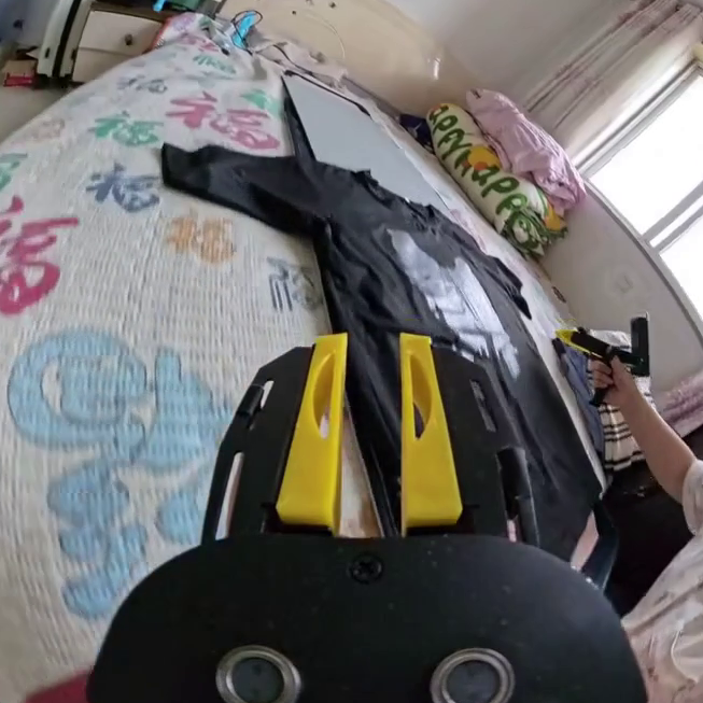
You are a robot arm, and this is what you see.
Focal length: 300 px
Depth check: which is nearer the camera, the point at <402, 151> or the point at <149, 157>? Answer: point at <149, 157>
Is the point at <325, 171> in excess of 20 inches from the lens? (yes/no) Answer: yes
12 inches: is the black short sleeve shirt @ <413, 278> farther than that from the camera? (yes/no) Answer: yes
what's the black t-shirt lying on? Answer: It's lying on the bed, partly over a flat grey board.
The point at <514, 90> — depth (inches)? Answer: 81.5
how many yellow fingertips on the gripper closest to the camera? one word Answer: Two
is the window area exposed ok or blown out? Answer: Blown out, nearly pure white
